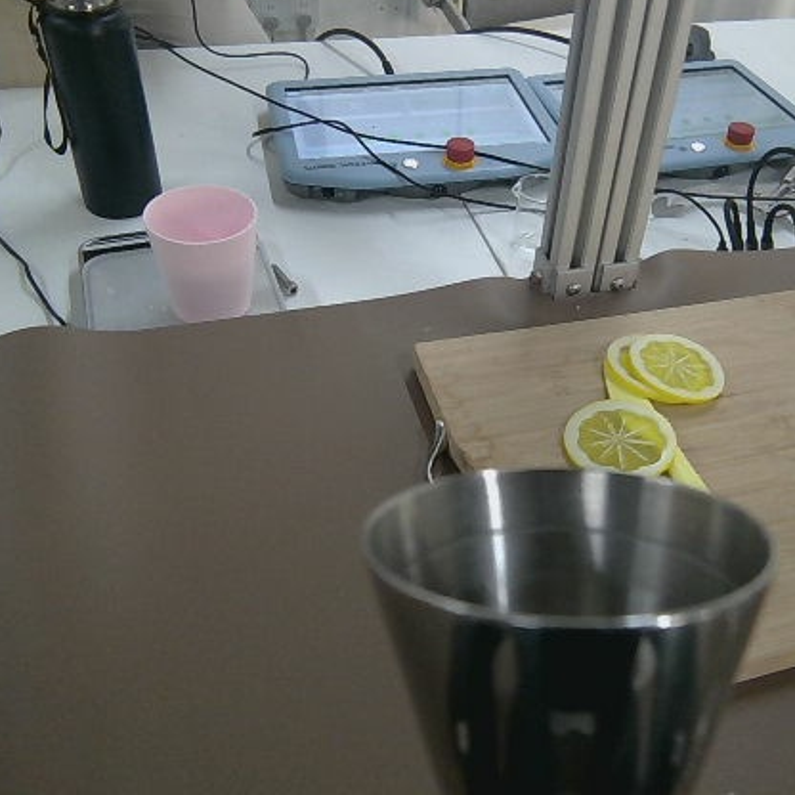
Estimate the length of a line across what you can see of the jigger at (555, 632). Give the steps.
Physical size ≈ 7.7 cm
Edges: (390, 632), (750, 632)
Size in pixels = 750 - 390 = 360 px
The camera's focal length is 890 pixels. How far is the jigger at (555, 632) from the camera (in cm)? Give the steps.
Depth = focal length * physical size / size in pixels = 890 * 7.7 / 360 = 19.0 cm
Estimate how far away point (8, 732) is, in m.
0.35
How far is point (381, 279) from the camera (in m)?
0.78
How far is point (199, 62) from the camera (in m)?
1.09
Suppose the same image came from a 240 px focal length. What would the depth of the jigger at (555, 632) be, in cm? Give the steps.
Depth = focal length * physical size / size in pixels = 240 * 7.7 / 360 = 5.1 cm
